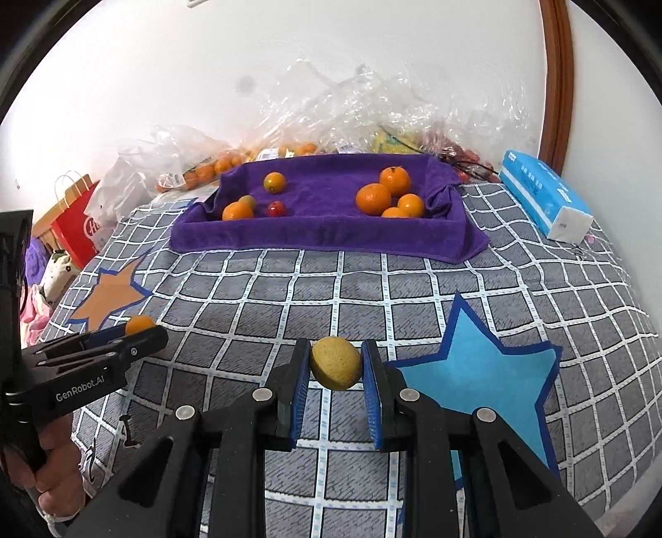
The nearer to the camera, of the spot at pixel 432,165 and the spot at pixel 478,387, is the spot at pixel 478,387.
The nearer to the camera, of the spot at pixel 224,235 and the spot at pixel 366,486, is the spot at pixel 366,486.
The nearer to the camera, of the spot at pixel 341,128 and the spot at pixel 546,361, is the spot at pixel 546,361.
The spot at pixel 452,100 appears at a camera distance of 40 centimeters.
